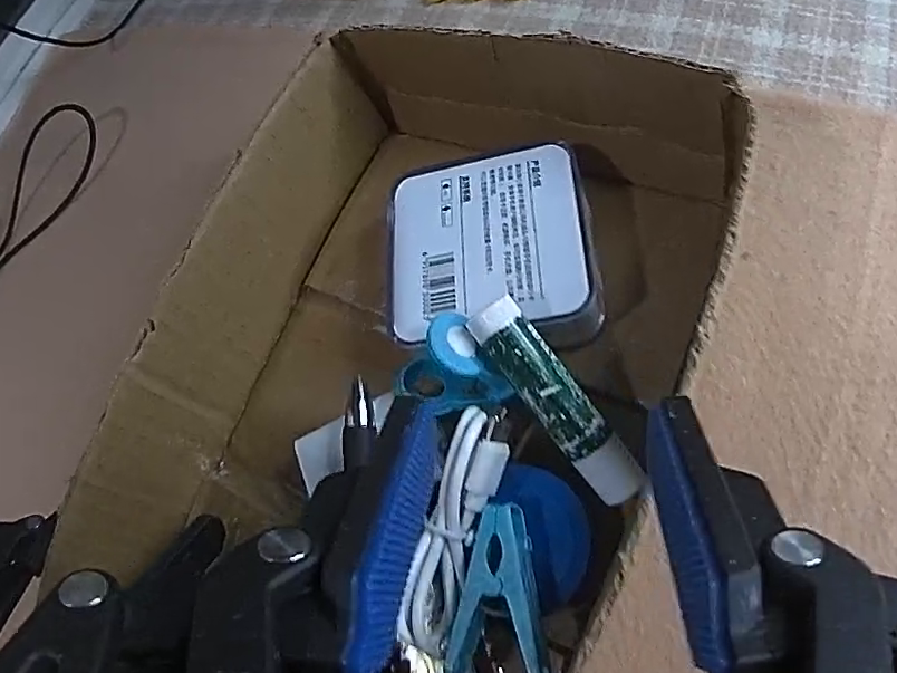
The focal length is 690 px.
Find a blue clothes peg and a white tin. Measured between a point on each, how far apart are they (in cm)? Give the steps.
Blue clothes peg: at (498, 592), depth ≈ 17.5 cm
White tin: at (498, 246), depth ≈ 22.7 cm
Gap across the image ≈ 9.6 cm
Depth gap = 22.7 - 17.5 = 5.2 cm
Distance = sqrt(gap across the image^2 + depth gap^2) = sqrt(9.6^2 + 5.2^2) = 10.9 cm
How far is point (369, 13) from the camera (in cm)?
35.7
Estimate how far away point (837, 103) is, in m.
0.26
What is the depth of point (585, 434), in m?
0.19
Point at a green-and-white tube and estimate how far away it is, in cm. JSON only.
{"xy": [553, 402], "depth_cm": 19.5}
